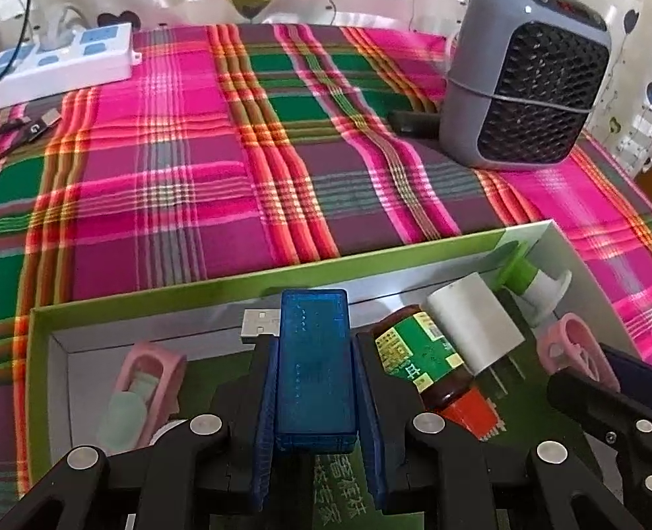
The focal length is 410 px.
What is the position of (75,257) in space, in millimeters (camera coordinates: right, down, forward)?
(-120, -2, 169)

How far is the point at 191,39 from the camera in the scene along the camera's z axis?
0.327m

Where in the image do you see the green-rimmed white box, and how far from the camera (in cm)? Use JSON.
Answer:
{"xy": [41, 373], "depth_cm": 11.2}

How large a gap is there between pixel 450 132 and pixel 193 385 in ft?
0.678

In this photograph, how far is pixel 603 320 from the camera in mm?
165

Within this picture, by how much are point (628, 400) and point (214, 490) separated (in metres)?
0.136

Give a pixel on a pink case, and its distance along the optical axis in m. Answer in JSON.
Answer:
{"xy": [144, 387], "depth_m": 0.121}

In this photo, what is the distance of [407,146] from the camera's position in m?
0.252

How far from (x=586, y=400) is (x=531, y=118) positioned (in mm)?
176

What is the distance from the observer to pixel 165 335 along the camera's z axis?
0.150 metres

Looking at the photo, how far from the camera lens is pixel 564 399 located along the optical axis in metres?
0.135

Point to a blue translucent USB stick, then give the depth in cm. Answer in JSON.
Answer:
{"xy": [315, 367], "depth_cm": 11.1}

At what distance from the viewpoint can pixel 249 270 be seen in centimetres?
18.4

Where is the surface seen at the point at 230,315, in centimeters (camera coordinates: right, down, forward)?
(-3.7, 2.0, 15.4)

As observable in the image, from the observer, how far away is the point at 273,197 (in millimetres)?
214

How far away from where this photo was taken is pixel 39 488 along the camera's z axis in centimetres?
5.4

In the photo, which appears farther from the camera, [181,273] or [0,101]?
[0,101]

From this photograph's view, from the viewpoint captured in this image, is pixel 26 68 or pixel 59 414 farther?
pixel 26 68

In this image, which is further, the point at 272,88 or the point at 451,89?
the point at 272,88

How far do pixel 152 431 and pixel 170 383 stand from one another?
1.8 centimetres

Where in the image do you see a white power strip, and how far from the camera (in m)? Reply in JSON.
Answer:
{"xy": [15, 76], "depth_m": 0.223}
